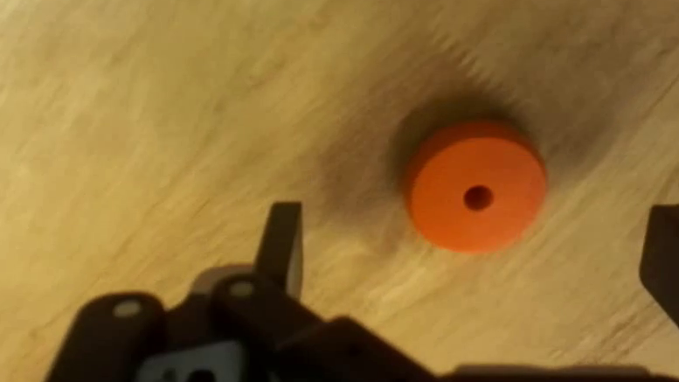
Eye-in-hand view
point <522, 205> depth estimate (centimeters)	16
